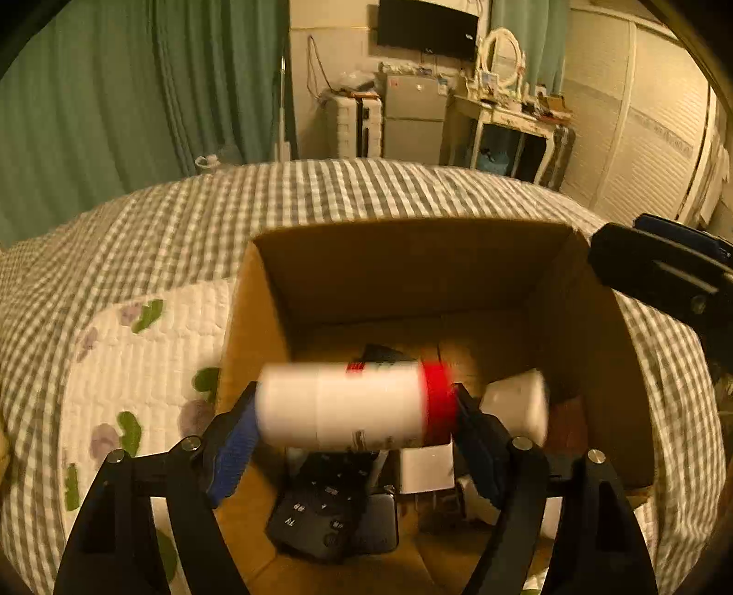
### does the camera sit more than 4.8 centimetres from the black remote at [320, 513]
Yes.

### is the open cardboard box at [412, 269] nearer to camera compared to the spot at [410, 142]
Yes.

### Is the red cap at [438, 404] at less than 20 centimetres from the camera?
Yes.

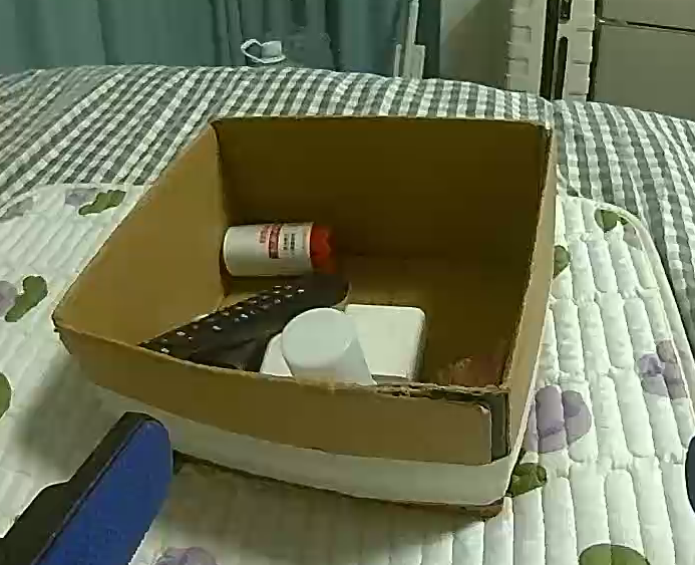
### does the camera sit more than 20 centimetres from the black remote at [242, 321]
Yes.

### is the open cardboard box at [331, 421] nearer to camera compared to the red cap at [322, 249]
Yes.

### Is the white rectangular block at [391, 335] at less than 70 centimetres from the camera?
Yes.

